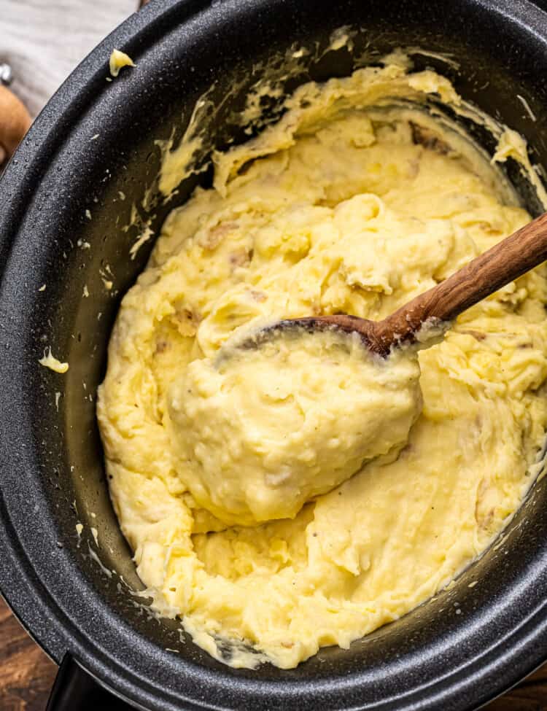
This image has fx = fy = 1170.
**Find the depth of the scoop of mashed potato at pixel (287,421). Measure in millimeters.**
approximately 457mm

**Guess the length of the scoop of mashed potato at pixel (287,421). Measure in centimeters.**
approximately 10.0cm

